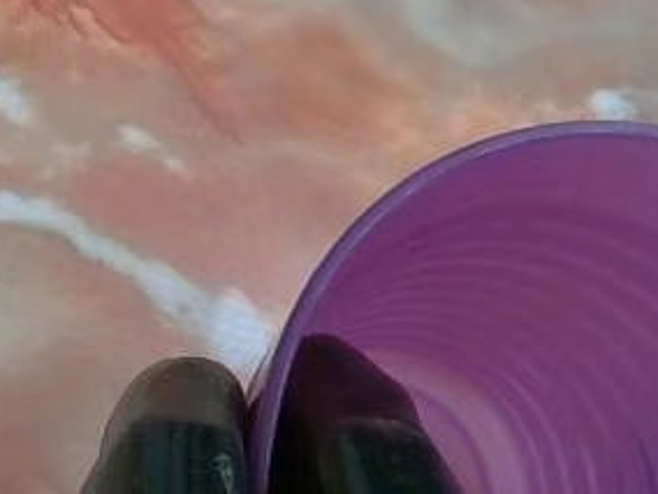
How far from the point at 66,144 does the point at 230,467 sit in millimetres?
133

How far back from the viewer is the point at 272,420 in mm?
80

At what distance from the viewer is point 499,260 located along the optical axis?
0.128 metres

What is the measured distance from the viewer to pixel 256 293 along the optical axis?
0.185 metres

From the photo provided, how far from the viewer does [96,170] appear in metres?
0.187

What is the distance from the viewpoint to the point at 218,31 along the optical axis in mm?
223

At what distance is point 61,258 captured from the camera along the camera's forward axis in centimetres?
17.1

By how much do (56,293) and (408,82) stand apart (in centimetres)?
11.0

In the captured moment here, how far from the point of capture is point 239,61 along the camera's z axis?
0.220 metres

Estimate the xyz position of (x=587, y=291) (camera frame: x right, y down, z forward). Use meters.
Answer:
(0.034, 0.006, 0.133)

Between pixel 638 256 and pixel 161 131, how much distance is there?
10.7cm

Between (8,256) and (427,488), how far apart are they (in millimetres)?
121

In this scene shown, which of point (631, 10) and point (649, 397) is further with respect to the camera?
point (631, 10)

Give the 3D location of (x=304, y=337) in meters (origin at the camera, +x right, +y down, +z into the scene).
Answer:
(-0.003, 0.009, 0.093)

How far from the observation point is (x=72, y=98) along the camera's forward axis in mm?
195

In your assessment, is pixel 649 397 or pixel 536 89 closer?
pixel 649 397

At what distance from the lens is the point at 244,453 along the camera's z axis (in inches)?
2.85

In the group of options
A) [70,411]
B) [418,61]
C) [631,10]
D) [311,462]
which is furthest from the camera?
[631,10]

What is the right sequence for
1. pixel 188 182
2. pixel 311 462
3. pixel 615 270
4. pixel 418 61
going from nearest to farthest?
1. pixel 311 462
2. pixel 615 270
3. pixel 188 182
4. pixel 418 61

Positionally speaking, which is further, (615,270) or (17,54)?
(17,54)

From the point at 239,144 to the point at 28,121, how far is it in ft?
0.150

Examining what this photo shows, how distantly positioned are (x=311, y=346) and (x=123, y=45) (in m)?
0.139

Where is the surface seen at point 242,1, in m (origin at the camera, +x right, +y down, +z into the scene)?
(-0.022, -0.060, 0.232)
